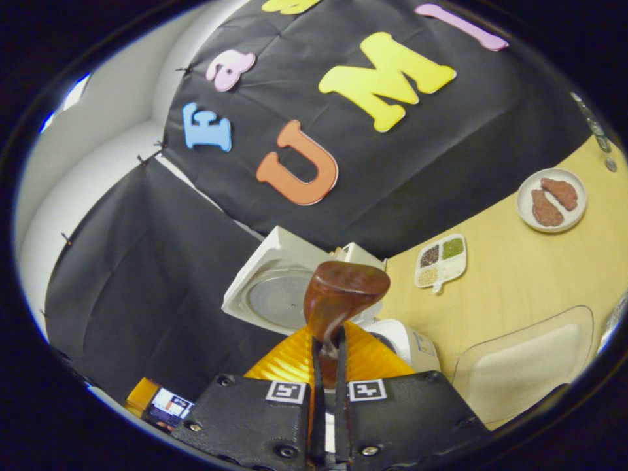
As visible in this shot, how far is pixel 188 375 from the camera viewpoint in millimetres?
708

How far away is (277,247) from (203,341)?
1071mm

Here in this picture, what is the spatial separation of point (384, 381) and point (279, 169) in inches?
30.84

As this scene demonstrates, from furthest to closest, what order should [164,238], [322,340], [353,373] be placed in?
[164,238], [322,340], [353,373]

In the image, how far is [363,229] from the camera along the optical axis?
2.534ft

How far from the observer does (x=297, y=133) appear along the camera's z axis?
0.665 metres

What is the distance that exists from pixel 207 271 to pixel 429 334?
1084 millimetres

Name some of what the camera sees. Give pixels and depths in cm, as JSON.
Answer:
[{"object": "wooden spoon", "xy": [343, 295], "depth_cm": 8.5}]

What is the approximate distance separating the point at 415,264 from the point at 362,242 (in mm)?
241

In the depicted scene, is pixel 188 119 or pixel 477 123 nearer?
pixel 477 123

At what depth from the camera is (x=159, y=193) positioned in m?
0.897

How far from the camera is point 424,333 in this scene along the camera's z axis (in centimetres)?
39.7

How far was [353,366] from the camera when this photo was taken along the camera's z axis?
0.265 feet

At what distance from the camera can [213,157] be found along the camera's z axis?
762 mm

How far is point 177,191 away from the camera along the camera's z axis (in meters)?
0.873

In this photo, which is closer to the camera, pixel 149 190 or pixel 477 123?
pixel 477 123

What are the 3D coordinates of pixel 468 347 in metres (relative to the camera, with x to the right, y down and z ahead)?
(0.290, 0.241, 0.262)

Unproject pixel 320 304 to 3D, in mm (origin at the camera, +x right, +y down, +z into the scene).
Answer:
(3, 36, 92)
